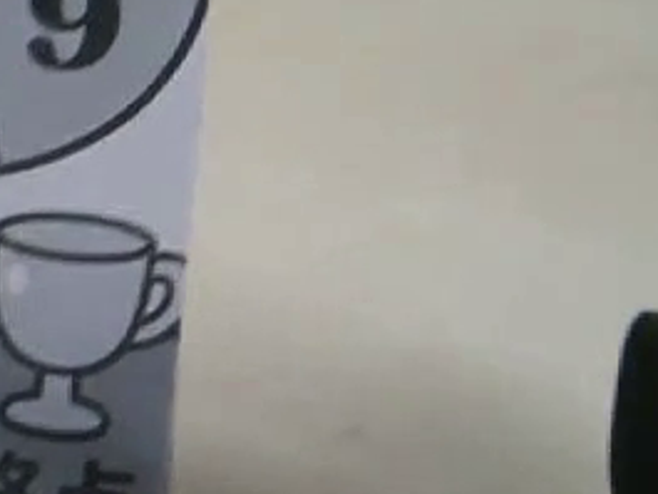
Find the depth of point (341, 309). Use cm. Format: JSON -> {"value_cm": 23}
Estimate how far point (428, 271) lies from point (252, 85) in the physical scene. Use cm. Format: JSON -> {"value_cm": 5}
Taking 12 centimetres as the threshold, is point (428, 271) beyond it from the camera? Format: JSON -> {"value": true}
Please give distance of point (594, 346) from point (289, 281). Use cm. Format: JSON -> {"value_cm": 6}
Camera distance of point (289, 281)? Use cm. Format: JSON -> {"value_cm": 23}
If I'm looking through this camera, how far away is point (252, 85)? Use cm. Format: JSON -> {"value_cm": 24}
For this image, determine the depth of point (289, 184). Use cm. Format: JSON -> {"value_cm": 23}
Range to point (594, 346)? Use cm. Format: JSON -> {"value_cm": 23}
